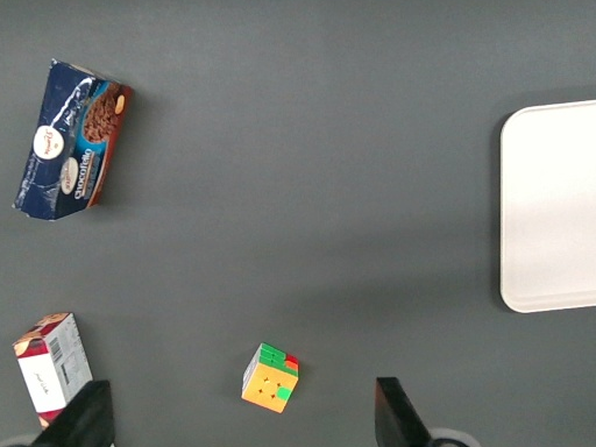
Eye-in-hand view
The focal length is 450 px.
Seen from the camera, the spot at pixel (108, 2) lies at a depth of 0.517 m.
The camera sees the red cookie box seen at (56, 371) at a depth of 0.526 m.
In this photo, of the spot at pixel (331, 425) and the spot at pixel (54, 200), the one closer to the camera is the spot at pixel (54, 200).
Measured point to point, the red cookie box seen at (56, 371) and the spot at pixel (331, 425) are 0.379 m apart.
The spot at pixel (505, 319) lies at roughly 0.624 m from the camera.
